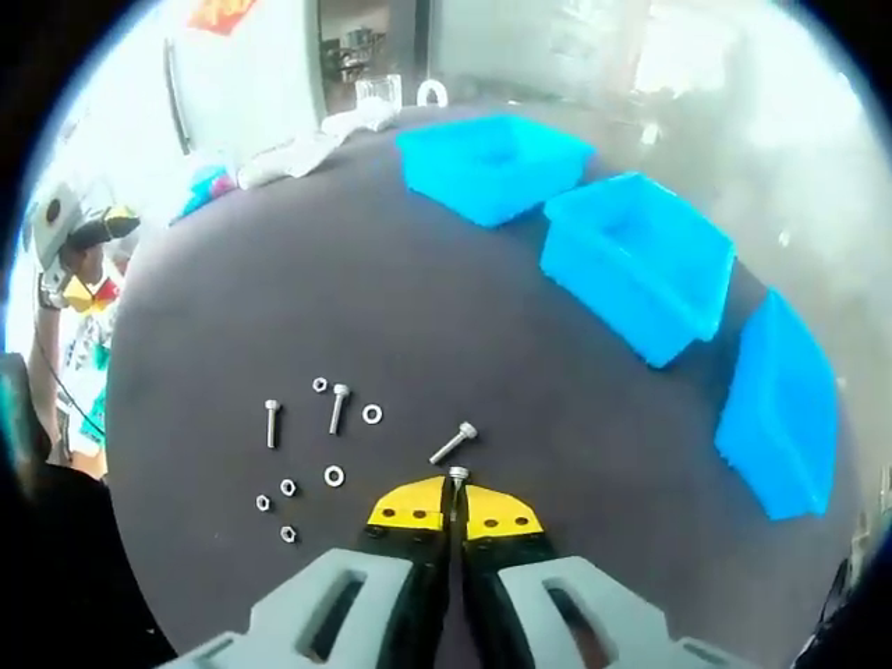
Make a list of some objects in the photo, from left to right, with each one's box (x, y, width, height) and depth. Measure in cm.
white plastic bag: [237, 132, 106, 58], 25.8 cm
white plastic bag: [321, 98, 78, 44], 33.8 cm
silver metal washer: [323, 466, 23, 22], 11.8 cm
silver metal washer: [362, 404, 21, 21], 13.6 cm
blue plastic bin: [396, 116, 199, 111], 18.1 cm
blue plastic bin: [541, 173, 194, 195], 21.7 cm

